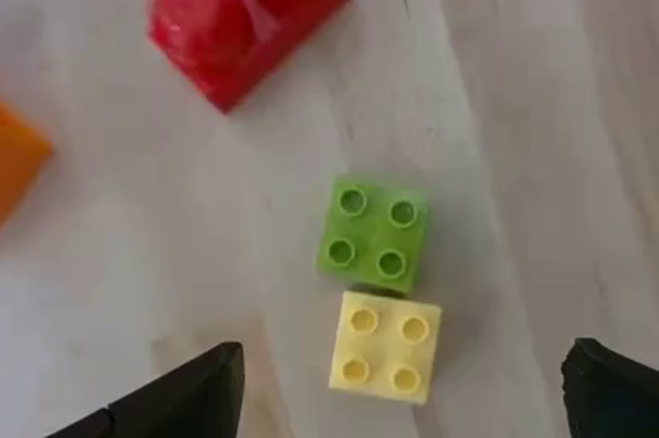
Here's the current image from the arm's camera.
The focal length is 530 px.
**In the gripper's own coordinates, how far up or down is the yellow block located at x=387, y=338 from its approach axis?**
It's 2.2 cm down.

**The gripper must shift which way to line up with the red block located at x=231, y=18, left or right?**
It's left for the red block located at x=231, y=18.

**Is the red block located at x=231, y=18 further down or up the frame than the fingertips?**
The red block located at x=231, y=18 is further up in the frame.

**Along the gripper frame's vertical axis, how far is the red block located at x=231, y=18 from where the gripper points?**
It's 7.2 cm up.

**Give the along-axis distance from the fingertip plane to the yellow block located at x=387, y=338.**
About 5.3 cm, forward only.

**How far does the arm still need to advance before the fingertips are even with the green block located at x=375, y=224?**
6.6 cm or so.

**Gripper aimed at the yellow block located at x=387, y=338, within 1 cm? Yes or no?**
No

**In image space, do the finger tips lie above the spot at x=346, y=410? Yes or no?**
Yes.

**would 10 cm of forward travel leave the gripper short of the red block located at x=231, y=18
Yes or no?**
No

